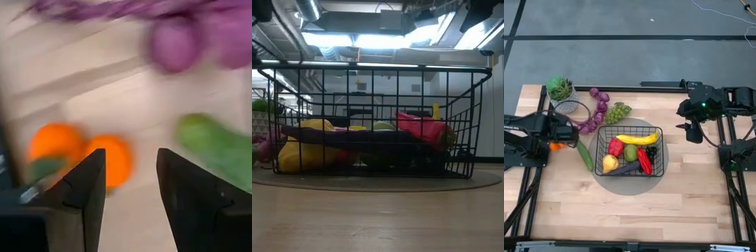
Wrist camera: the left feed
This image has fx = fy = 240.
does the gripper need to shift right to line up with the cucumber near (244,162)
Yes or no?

yes

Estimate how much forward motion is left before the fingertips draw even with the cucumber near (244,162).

5.6 centimeters

